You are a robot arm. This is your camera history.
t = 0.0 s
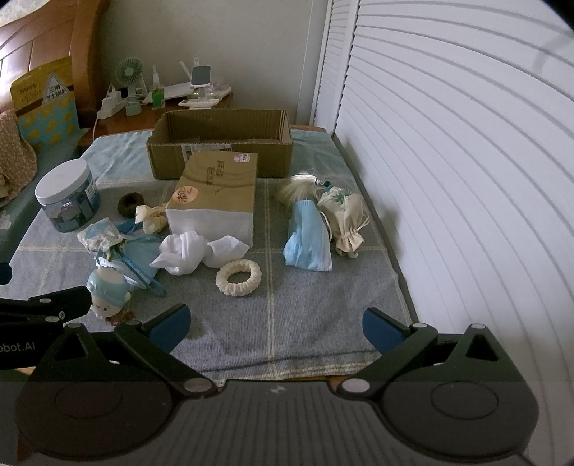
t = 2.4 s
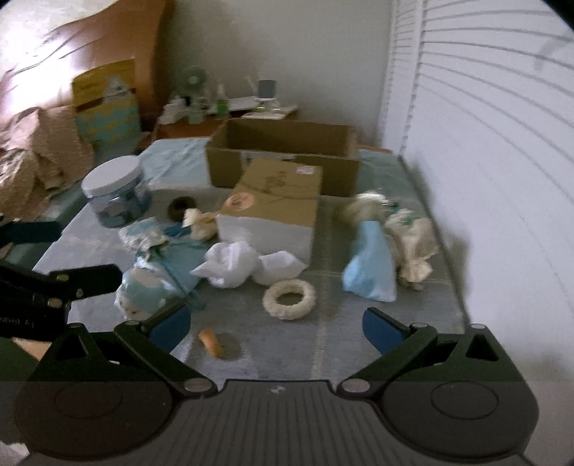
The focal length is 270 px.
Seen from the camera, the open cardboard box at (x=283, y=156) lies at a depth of 14 inches.
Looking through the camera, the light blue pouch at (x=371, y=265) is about 10 inches away.
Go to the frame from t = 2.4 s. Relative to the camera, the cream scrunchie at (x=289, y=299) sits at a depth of 10 inches.
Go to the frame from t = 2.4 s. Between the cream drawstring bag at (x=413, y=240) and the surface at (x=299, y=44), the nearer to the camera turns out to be the cream drawstring bag at (x=413, y=240).
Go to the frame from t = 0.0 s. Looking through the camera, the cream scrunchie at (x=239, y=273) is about 11 inches away.
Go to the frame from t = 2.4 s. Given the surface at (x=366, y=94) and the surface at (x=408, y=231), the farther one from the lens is the surface at (x=366, y=94).
